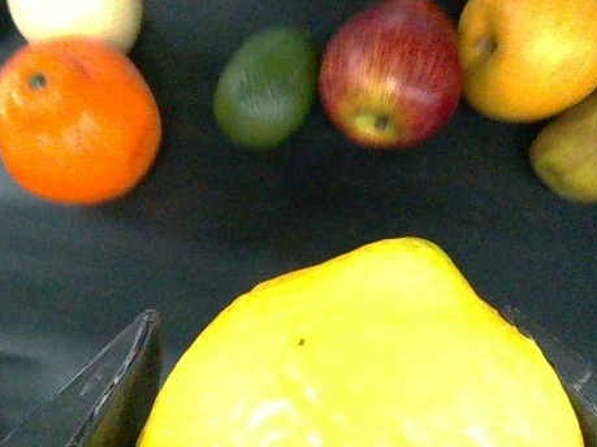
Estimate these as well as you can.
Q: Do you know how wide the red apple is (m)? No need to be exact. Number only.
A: 0.08
